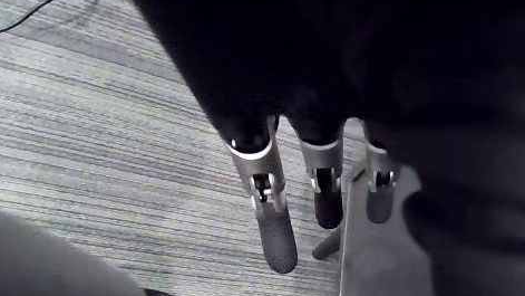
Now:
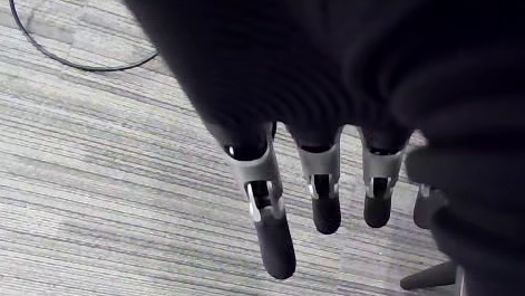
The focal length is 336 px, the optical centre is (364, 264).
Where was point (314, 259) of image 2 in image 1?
[219, 232]
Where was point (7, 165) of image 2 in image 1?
out of view
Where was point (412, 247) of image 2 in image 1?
hidden
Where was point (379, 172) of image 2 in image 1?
on the gripper
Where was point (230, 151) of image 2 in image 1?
on the gripper
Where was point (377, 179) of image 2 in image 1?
on the gripper
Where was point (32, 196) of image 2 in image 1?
out of view
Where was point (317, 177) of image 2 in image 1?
on the gripper
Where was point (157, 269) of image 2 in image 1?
hidden
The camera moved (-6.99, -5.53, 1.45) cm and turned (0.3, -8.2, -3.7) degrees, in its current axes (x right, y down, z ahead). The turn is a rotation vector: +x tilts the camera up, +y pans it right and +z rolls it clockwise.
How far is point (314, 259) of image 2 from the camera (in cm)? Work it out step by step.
In image 1: (219, 232)
Lens distortion: small
Without the rotation = (219, 232) rotated by (-0.3, 8.2, 3.7) degrees = (275, 228)
Shift in x = 275 - 314 = -39 px
Pixels from centre = 275 - 364 = -89 px
Depth = (focal length · move right - pixels from centre · move ahead) / shift = (336 · (-6.99) - (-89) · 1.45) / (-39) = (-2348.64 - (-129.05)) / (-39) = -2219.59 / (-39) = 56.9 cm
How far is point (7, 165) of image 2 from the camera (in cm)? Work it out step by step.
In image 1: out of view, so can't triangulate
Depth by eye ≈ 46.6 cm
